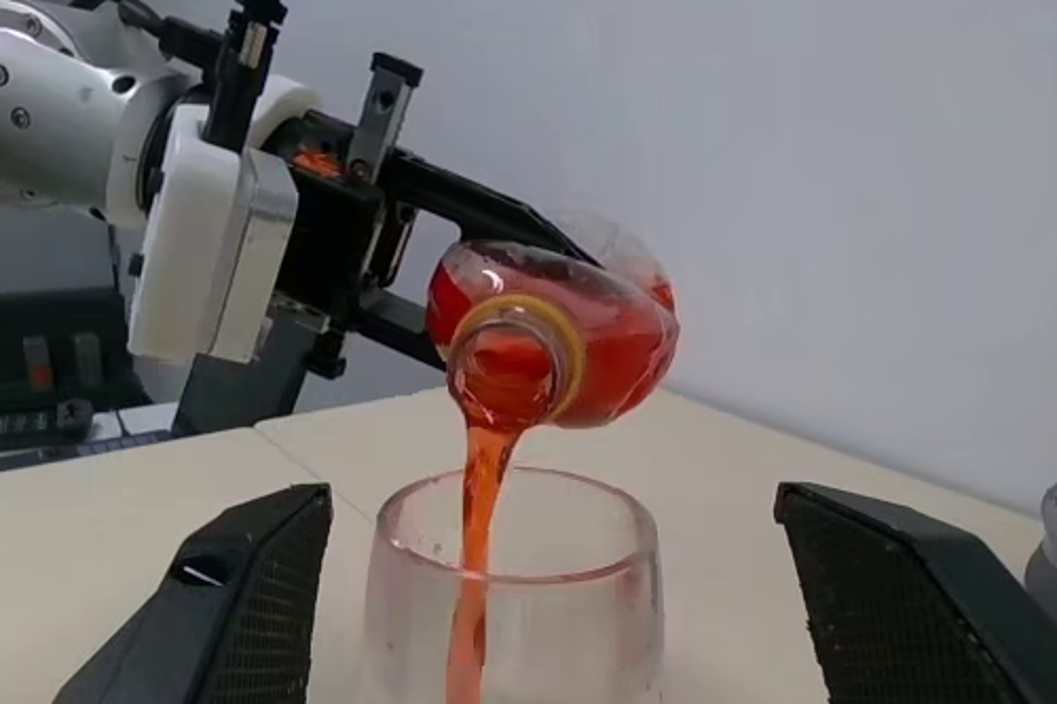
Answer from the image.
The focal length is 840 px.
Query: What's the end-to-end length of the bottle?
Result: The longest measurement of the bottle is around 6.1 cm.
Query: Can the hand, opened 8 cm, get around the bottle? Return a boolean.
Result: true
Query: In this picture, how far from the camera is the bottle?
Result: The depth at the bottle is 18.0 cm.
